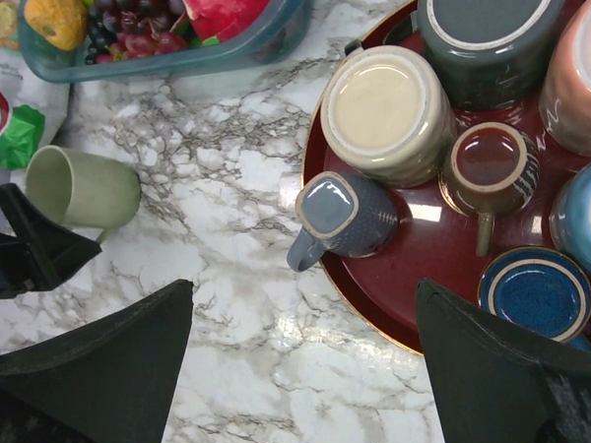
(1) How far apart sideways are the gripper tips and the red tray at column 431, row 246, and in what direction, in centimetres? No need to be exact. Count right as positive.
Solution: +10
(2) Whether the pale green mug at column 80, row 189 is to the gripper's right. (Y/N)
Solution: N
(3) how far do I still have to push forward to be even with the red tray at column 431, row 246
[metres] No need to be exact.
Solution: 0.12
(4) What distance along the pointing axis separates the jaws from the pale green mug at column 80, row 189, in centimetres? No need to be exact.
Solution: 21
